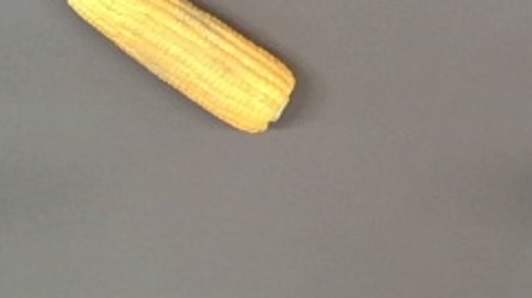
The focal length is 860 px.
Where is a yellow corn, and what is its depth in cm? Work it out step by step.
Location: (210, 62)
Edges: (157, 73), (200, 6)
Size in the image = √((200 - 157)² + (73 - 6)²) = 80 px
Real size ≈ 4.9 cm
Distance from the camera = focal length × real size / size in the image = 860 × 4.9 / 80 = 52.7 cm
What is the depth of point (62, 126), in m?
0.58
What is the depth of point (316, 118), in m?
0.57
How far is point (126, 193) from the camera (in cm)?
58.6
